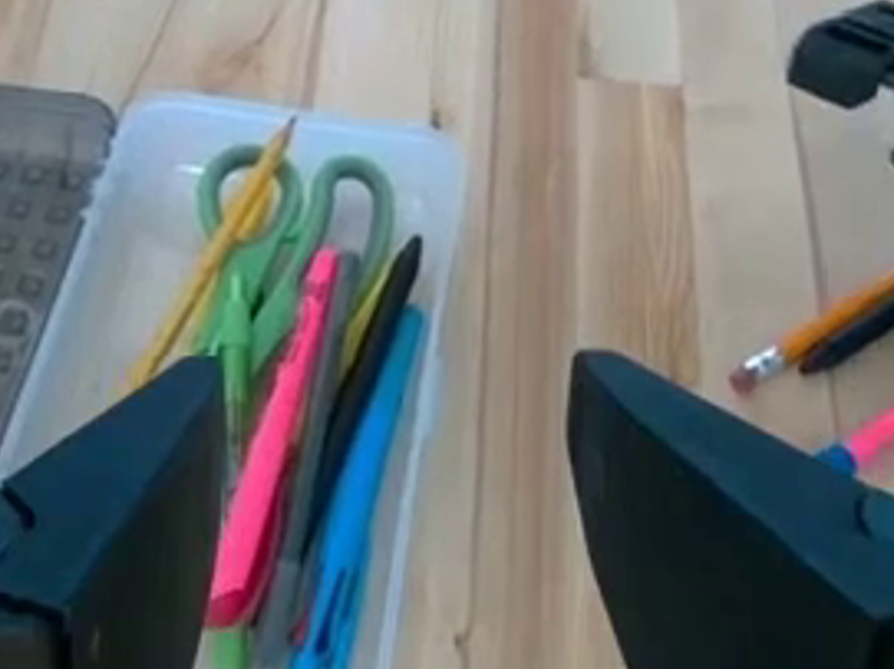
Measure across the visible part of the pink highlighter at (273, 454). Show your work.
True span ≈ 13.3 cm
Edge pixels: (225, 626), (332, 252)
Span in pixels = √((332 - 225)² + (626 - 252)²) = 389 px
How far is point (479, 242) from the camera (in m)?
0.42
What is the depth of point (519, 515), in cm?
35.6
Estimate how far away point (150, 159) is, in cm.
42.2
